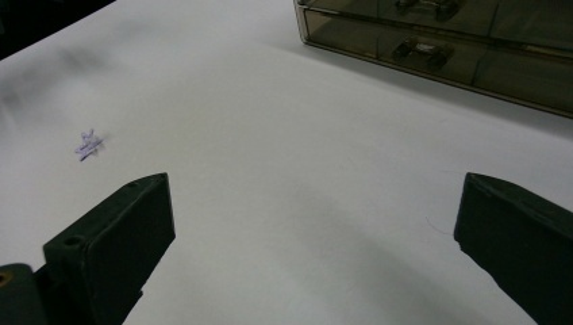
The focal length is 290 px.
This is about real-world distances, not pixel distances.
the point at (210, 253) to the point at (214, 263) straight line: 0.7 centimeters
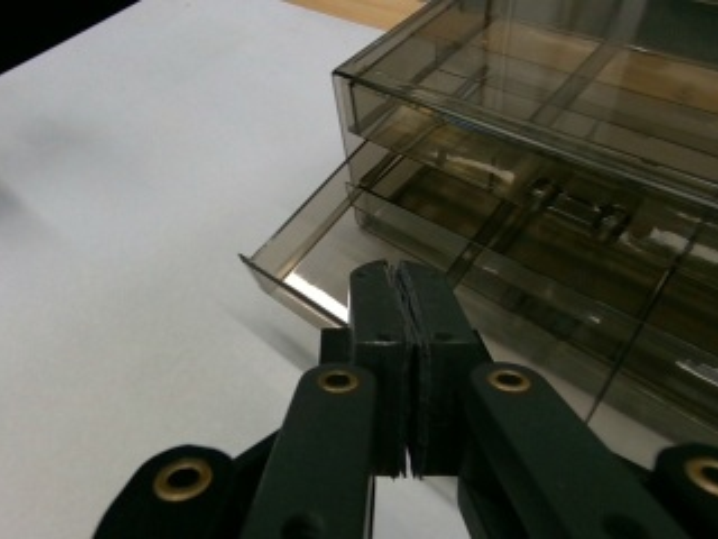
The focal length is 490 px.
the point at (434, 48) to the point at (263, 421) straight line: 19.8 centimeters
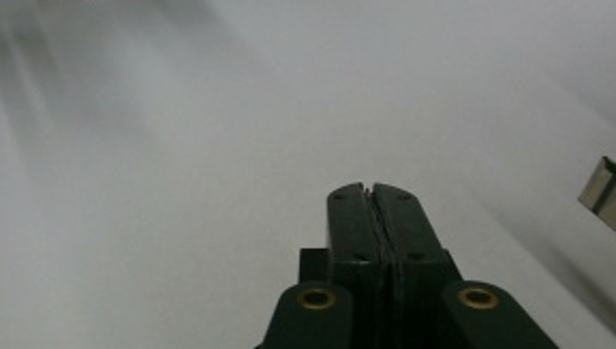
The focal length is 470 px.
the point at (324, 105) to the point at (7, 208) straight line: 17.3 centimeters
